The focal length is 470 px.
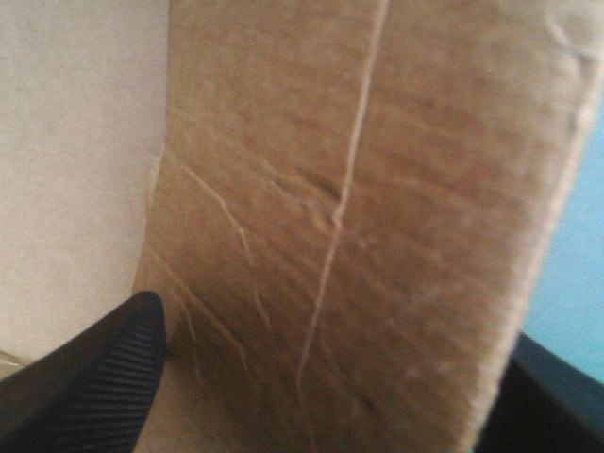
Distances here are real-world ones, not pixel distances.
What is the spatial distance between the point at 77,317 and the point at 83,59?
97 millimetres

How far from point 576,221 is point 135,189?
159 millimetres

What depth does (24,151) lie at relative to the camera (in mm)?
173

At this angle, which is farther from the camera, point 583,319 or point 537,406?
point 583,319

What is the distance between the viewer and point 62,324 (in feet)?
0.607

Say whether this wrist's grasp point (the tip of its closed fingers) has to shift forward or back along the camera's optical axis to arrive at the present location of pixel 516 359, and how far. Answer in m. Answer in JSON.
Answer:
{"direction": "back", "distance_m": 0.034}

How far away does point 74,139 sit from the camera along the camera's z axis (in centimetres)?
17.0

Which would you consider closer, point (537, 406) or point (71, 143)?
point (537, 406)

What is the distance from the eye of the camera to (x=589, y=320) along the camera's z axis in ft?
0.569

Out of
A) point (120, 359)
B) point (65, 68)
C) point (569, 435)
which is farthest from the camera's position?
point (65, 68)

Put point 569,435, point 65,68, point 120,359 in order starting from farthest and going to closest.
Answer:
point 65,68
point 120,359
point 569,435

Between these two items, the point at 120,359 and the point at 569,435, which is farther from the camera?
the point at 120,359

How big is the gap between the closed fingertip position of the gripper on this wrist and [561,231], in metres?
0.105

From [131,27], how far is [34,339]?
0.415 ft

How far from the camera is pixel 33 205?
6.95 inches

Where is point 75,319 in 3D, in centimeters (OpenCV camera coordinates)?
(-8.8, 4.5, 18.4)

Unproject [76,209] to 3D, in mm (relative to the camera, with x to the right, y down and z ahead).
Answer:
(-84, 2, 176)

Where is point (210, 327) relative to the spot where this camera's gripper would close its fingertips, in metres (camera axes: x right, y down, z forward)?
(-0.024, -0.002, -0.006)

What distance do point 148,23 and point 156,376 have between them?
4.47 inches

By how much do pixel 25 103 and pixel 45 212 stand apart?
40mm

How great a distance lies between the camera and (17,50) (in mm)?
166

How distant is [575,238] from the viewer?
6.62 inches

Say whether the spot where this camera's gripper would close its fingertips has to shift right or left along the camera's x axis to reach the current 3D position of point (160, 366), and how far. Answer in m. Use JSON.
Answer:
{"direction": "left", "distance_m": 0.037}

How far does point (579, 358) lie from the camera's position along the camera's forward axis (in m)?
0.177

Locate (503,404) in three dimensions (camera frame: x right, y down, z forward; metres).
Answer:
(0.039, 0.039, 0.091)

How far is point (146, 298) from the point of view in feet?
0.367

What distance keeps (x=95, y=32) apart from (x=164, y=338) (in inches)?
4.24
